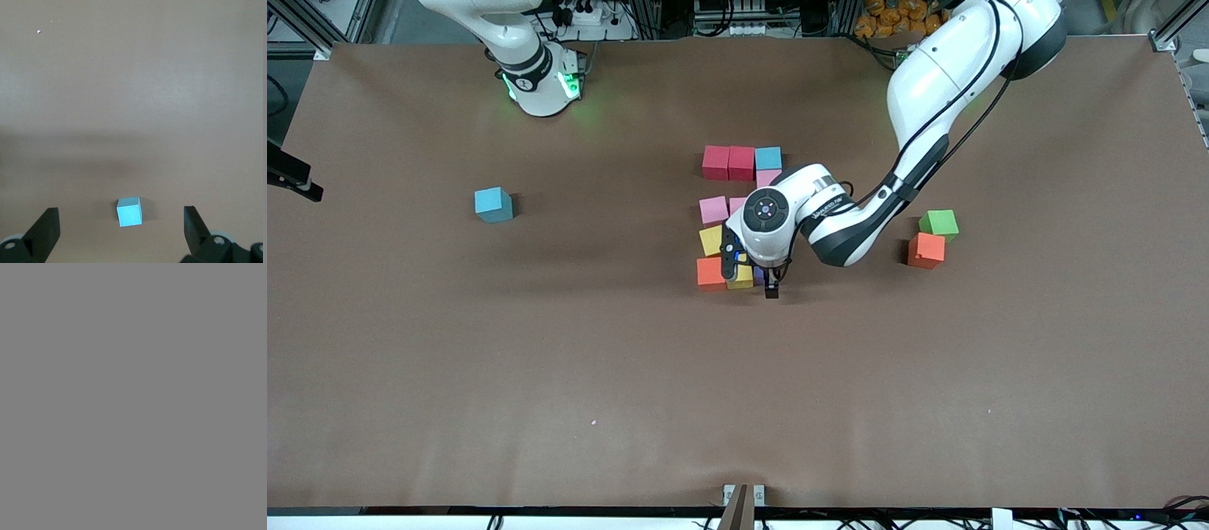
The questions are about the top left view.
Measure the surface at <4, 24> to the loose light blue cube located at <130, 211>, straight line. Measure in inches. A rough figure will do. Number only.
25
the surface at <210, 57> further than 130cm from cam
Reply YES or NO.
NO
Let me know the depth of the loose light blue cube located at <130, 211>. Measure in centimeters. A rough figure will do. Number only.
58
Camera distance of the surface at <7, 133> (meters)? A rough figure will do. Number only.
0.64
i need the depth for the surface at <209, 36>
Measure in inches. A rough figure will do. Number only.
22
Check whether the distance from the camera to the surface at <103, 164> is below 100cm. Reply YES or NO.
YES
